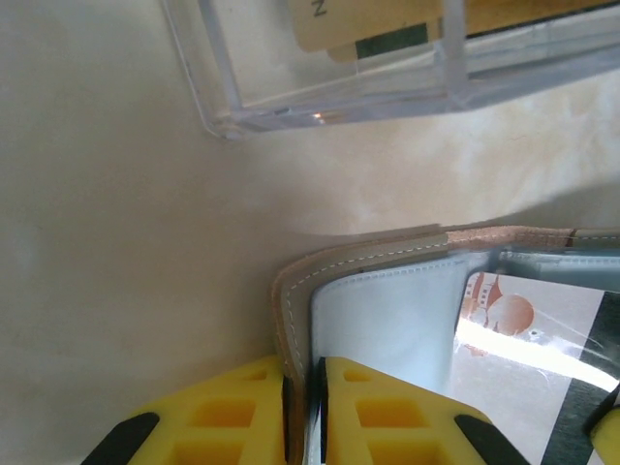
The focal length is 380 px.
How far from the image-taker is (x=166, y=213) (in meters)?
0.075

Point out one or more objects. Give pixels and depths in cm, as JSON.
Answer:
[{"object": "card holder", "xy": [378, 310], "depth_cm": 10.1}]

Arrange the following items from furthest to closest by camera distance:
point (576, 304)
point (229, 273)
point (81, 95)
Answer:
point (576, 304) → point (229, 273) → point (81, 95)

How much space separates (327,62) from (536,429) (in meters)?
0.124

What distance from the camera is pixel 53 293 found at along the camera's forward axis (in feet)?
0.231

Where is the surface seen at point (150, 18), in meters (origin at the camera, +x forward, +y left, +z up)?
(0.064, 0.026, 0.037)

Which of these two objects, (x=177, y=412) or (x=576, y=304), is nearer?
(x=177, y=412)

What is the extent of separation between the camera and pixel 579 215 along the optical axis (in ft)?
0.428

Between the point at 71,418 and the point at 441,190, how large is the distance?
102mm

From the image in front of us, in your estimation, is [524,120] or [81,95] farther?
[524,120]

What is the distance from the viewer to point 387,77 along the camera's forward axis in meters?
0.085

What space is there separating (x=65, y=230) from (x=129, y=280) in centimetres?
1.5

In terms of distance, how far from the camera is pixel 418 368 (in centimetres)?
11.2

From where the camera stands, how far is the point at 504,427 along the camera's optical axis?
119 mm

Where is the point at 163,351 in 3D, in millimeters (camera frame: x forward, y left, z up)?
(83, 31, -25)

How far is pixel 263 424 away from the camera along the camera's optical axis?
6.1cm

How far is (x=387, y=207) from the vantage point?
0.096 metres

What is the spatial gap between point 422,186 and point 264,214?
1.69 inches
